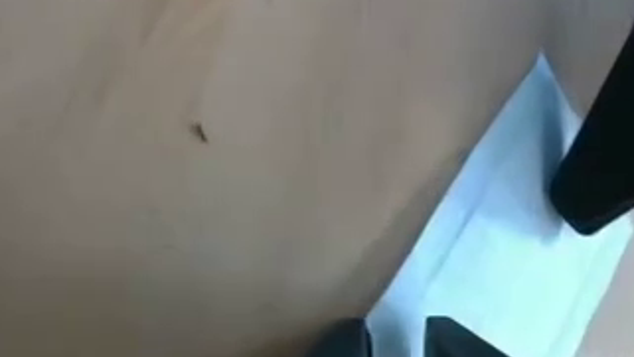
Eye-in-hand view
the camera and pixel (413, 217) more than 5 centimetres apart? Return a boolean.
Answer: true
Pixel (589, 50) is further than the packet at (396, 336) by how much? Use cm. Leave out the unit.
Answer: 3.4
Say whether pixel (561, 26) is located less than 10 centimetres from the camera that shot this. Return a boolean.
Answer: false
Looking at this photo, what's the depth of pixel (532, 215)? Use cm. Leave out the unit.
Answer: 13.7
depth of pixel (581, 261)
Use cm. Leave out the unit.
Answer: 14.7
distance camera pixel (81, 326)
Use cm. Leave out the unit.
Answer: 8.5
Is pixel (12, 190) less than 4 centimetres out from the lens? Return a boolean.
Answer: false
